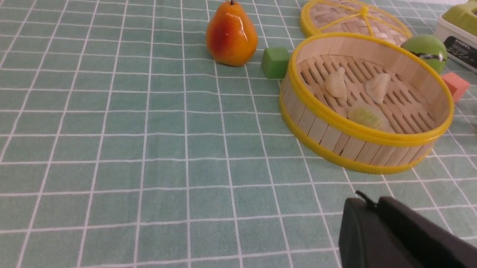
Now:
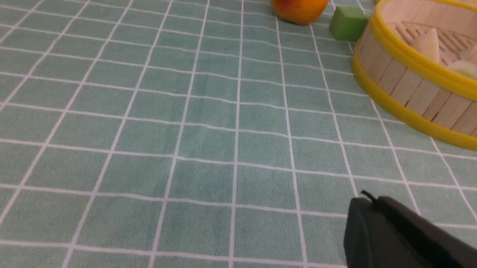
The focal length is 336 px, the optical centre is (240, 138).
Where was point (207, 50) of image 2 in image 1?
[155, 109]
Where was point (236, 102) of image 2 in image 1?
[185, 159]
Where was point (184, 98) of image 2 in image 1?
[140, 163]
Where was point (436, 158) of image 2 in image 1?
[346, 187]
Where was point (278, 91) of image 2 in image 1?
[220, 141]
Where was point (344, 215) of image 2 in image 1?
[275, 252]
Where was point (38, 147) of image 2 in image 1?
[23, 235]
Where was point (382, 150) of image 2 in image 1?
[305, 187]
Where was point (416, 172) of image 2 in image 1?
[330, 202]
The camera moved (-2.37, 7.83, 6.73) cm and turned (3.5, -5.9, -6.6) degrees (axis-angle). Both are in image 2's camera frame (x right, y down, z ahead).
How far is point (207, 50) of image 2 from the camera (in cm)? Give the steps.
Match in image 1: (155, 109)
Lens distortion: small
With the camera's turn undone = (155, 109) rotated by (-3.5, 5.9, 6.6) degrees = (194, 123)
Disparity in y = 123 - 50 = 73 px
Pixels from centre = 123 - 138 = -15 px
Depth = (focal length * move down - pixels from centre * move ahead) / disparity = (336 * 7.83 - (-15) * 6.73) / 73 = (2630.88 - (-100.95)) / 73 = 2731.83 / 73 = 37.4 cm
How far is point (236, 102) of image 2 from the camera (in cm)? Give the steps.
Match in image 1: (185, 159)
Lens distortion: small
With the camera's turn undone = (185, 159) rotated by (-3.5, 5.9, 6.6) degrees = (217, 175)
Disparity in y = 175 - 102 = 73 px
Pixels from centre = 175 - 138 = 37 px
Depth = (focal length * move down - pixels from centre * move ahead) / disparity = (336 * 7.83 - 37 * 6.73) / 73 = (2630.88 - 249.01) / 73 = 2381.87 / 73 = 32.6 cm
